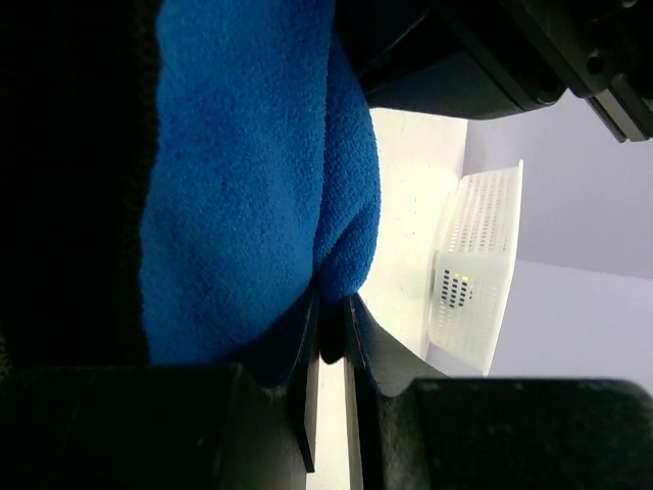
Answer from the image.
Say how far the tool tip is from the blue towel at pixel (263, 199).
0.06 m
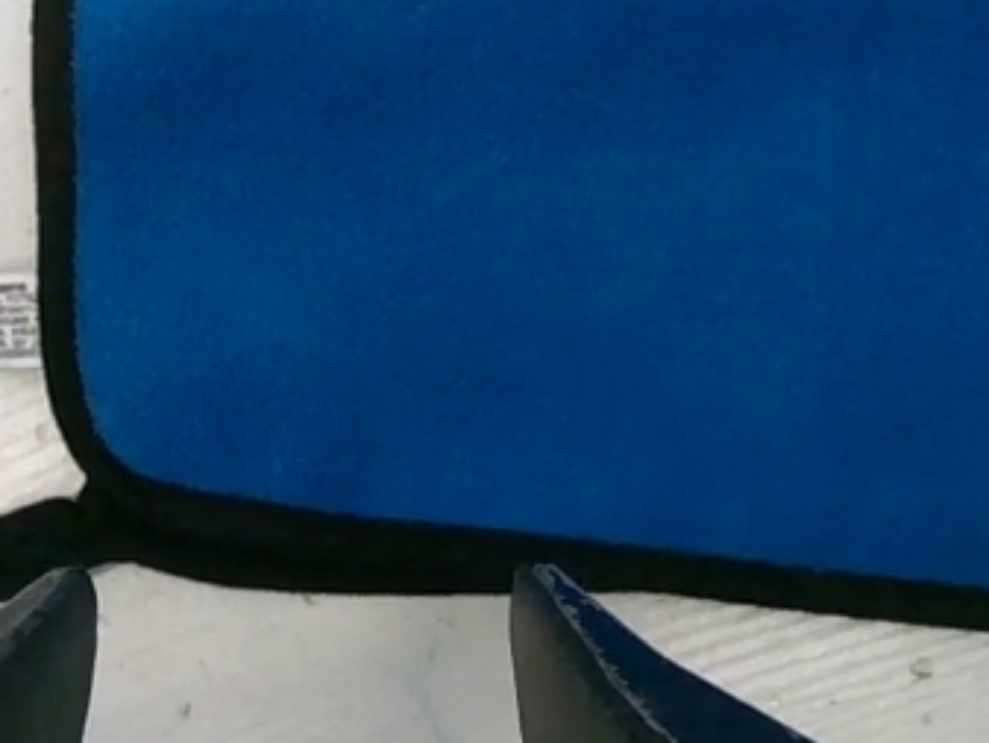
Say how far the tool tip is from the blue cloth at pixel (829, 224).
0.13 m
